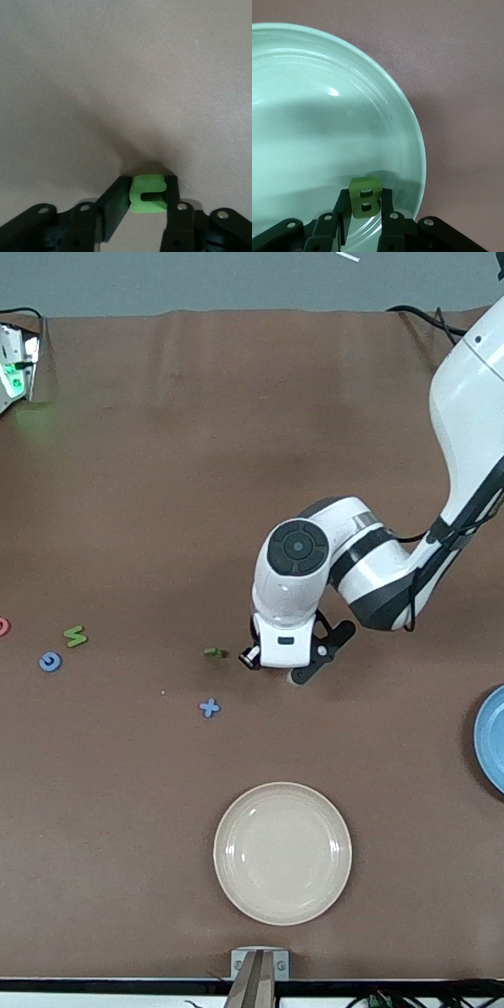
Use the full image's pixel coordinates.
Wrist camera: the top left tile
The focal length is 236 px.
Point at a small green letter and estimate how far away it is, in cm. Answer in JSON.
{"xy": [148, 192], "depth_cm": 14.9}
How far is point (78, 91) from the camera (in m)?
0.139
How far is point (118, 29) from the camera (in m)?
0.134
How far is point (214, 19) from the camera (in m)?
0.137
